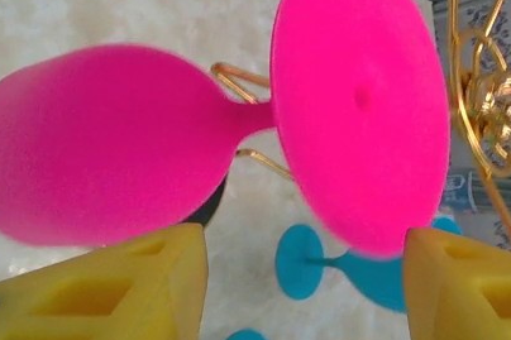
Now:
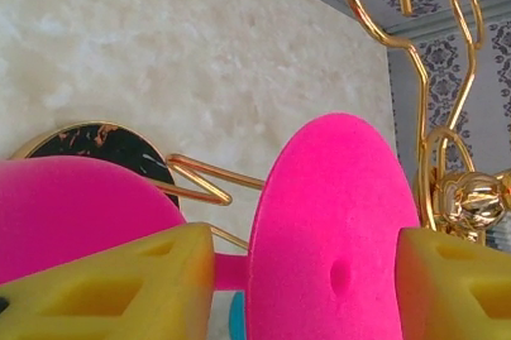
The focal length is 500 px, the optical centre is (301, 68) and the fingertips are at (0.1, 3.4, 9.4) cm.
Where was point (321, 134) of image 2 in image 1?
out of view
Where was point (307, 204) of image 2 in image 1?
[326, 18]
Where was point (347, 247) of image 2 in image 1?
[367, 63]
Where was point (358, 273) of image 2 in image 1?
[383, 94]
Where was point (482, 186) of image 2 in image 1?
out of view
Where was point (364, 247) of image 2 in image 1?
[389, 71]
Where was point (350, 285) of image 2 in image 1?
[376, 103]
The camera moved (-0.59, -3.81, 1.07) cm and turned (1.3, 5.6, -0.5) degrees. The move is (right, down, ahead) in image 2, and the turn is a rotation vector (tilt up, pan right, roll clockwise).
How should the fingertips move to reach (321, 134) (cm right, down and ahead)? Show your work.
Same point in image 1: out of view, so can't triangulate
Estimated depth ≈ 11.1 cm
Right of the camera = (x - centre x) × depth / focal length = (321 - 301) × 11.1 / 500 = 0.4 cm
Down from the camera = (y - centre y) × depth / focal length = (134 - 68) × 11.1 / 500 = 1.5 cm
Offset = (right, down, depth) - fingertips = (0.4, 1.5, 11.1) - (0.1, 3.4, 9.4) = (0.3, -1.9, 1.7) cm
Between the fingers? no
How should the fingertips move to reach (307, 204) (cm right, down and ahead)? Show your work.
Same point in image 1: (326, 18)
Lens distortion: small
With the camera's turn undone = (326, 18) rotated by (-1.3, -5.6, 0.5) degrees = (277, 29)
Parallax in y = 29 - 204 = -175 px
Pixels from centre = 29 - 68 = -39 px
Depth = (focal length × move down - pixels from centre × move ahead) / parallax = (500 × (-3.81) - (-39) × 1.07) / (-175) = (-1905 - (-41.73)) / (-175) = -1863.27 / (-175) = 10.6 cm
Right of the camera = (x - centre x) × depth / focal length = (307 - 301) × 10.6 / 500 = 0.1 cm
Down from the camera = (y - centre y) × depth / focal length = (204 - 68) × 10.6 / 500 = 2.9 cm
Offset = (right, down, depth) - fingertips = (0.1, 2.9, 10.6) - (0.1, 3.4, 9.4) = (0.0, -0.5, 1.2) cm
Between the fingers? maybe
